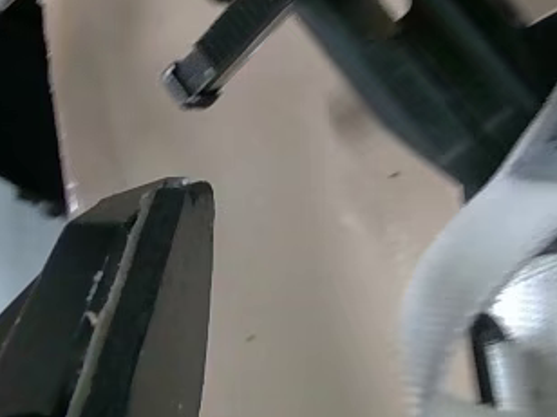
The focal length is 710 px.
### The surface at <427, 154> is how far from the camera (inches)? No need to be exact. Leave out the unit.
5

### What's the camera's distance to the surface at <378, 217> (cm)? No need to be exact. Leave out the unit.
18

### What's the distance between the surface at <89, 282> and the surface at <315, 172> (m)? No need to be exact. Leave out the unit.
0.13

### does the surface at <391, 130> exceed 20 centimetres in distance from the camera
Nope.

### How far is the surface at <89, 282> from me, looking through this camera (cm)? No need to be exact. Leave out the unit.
7

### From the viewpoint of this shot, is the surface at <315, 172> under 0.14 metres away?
Nope.

